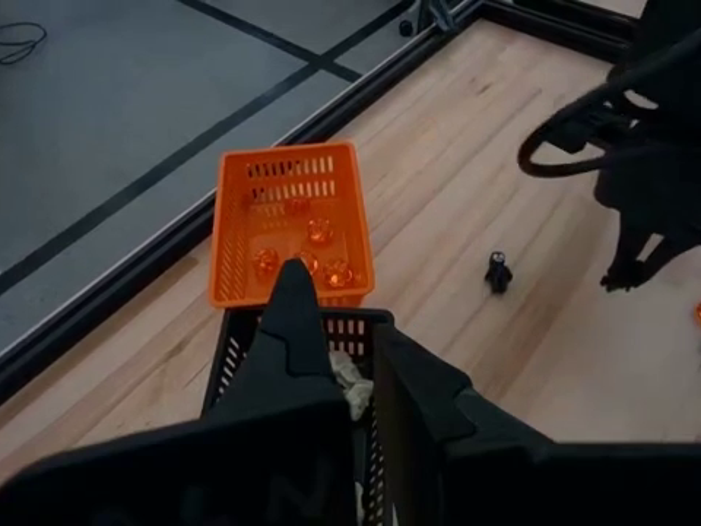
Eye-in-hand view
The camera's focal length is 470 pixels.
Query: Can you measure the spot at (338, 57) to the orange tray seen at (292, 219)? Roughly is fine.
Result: 192 cm
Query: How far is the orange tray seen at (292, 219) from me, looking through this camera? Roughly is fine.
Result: 43 cm
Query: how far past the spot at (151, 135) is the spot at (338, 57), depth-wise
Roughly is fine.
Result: 28 cm
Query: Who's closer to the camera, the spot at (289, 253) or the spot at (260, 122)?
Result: the spot at (289, 253)
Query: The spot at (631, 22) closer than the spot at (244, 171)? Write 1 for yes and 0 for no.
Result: 0
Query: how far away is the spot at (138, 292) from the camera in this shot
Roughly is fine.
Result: 39 cm
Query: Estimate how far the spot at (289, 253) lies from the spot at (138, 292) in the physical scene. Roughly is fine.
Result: 13 cm
